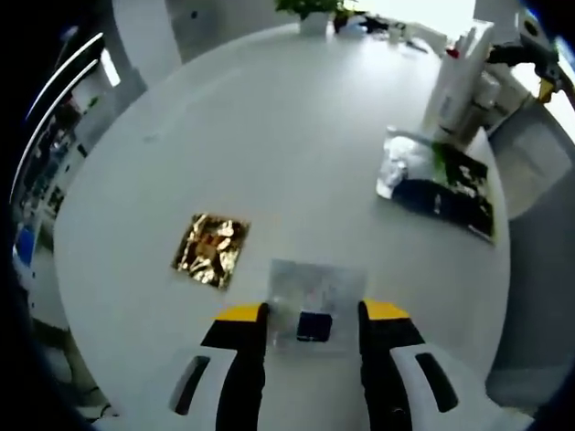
the white worktop at (296, 141) vs the gold foil sachet at (209, 249) farther:
the white worktop
the flat silvery sachet at (310, 297) z distance from camera:
12.0 cm
point (397, 309) observed depth:
7.8 cm
